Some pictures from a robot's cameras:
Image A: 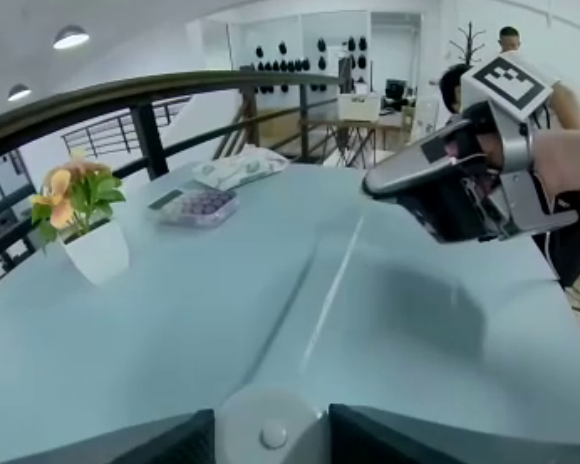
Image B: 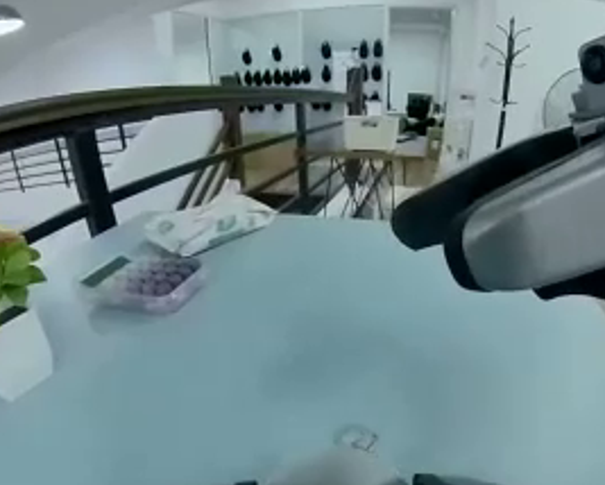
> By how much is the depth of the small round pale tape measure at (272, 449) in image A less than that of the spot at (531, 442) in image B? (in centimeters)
10.0
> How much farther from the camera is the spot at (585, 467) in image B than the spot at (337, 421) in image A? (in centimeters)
7.0
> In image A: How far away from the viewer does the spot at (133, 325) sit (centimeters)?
20.1
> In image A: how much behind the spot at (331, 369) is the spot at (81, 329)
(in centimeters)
2.9
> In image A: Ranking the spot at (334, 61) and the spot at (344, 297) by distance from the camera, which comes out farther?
spot at (334, 61)
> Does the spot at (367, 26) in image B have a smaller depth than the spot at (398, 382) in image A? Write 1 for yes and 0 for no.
0
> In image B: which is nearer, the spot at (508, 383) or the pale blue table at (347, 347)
spot at (508, 383)
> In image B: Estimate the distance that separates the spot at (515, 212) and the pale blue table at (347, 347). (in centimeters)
22.7
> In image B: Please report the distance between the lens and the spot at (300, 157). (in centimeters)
186.9
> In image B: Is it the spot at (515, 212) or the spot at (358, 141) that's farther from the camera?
spot at (358, 141)
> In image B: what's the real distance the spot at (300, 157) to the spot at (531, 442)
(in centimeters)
180.3
